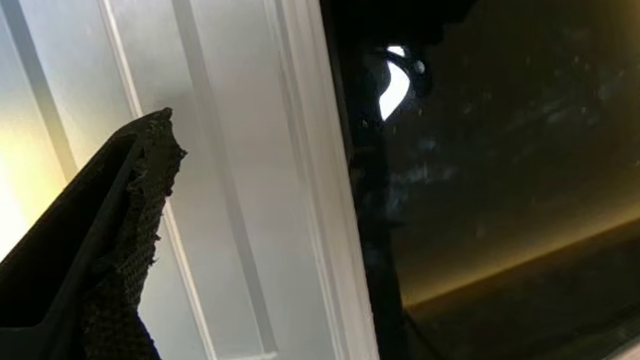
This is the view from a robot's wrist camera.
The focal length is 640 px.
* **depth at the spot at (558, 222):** 8.8 inches
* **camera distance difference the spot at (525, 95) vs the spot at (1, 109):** 1.9 inches
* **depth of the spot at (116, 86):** 5.9 inches
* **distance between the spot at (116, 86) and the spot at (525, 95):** 4.8 inches
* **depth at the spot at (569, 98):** 7.9 inches
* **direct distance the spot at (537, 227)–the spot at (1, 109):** 6.7 inches
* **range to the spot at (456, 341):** 9.6 inches
